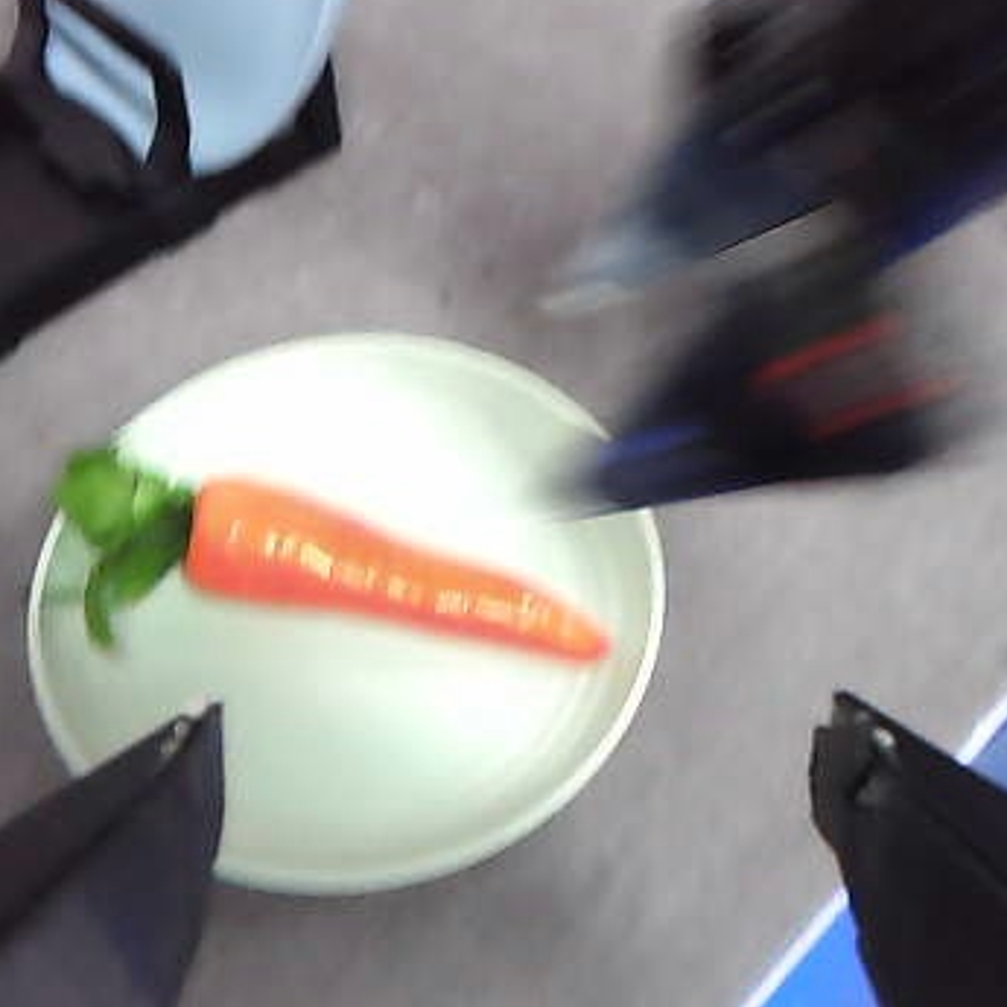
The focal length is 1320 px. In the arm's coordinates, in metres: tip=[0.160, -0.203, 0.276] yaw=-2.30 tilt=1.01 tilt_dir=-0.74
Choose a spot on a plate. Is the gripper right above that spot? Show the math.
Plate: pixel (345, 751)
Where the gripper would land: below the image
Gap right in the image: about -0.052 m
Gap up in the image: about 0.124 m
Image right, in the arm's axes = (cos(yaw), sin(yaw)) = (cos(-2.30), sin(-2.30)) = (-0.666, -0.746)
Image up, in the arm's axes = (-sin(yaw), cos(yaw)) = (0.746, -0.666)
Move = gap right * image right + gap up * image up = -0.052 * (-0.666, -0.746) + 0.124 * (0.746, -0.666) = (0.127, -0.044) m
New position = tip + move = (0.160, -0.203) + (0.127, -0.044) = (0.287, -0.247) m
Length of the move = sqrt(0.127^2 + (-0.044)^2) = 0.134 m
Lined up (within 0.02 m)? 0.134 >= 0.02, so no
